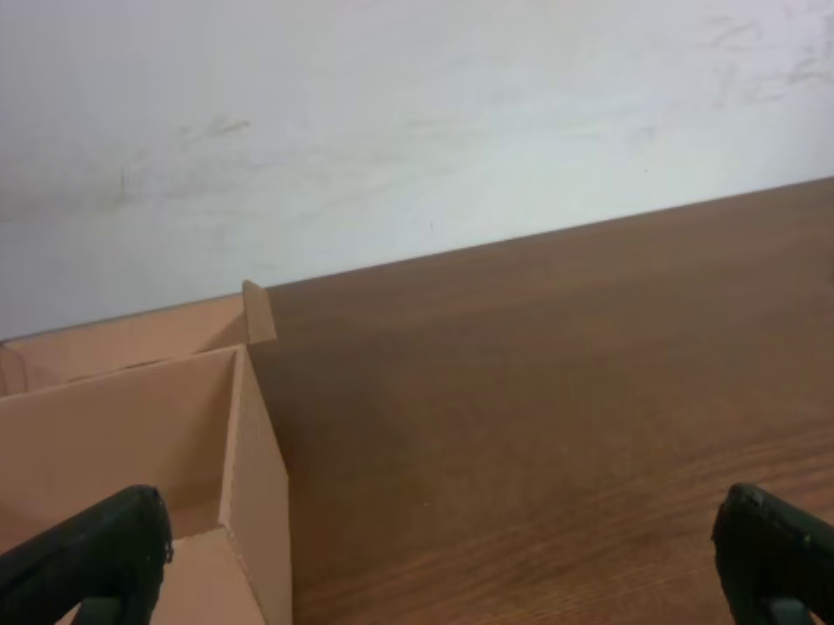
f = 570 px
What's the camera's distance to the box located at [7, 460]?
Its depth is about 0.306 m.
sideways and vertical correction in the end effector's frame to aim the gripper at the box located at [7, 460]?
Go 0.242 m to the left and 0.135 m down.
